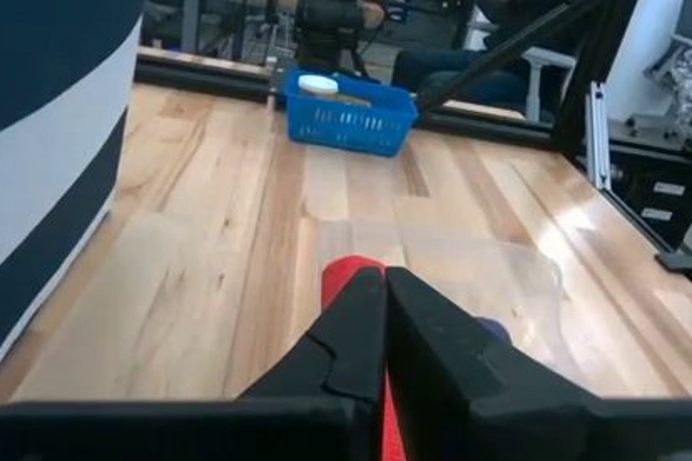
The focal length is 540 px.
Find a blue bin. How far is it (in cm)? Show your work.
Position in the image: (333, 124)
Opposite edges: (289, 103), (412, 124)
Apparent size = sqrt((412 - 289)**2 + (124 - 103)**2) = 125 px
True size ~ 14.2 cm
Distance = focal length * true size / apparent size = 540 * 14.2 / 125 = 61.3 cm
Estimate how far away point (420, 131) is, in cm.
75.6
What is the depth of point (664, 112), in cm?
498.4
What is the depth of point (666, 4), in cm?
465.0
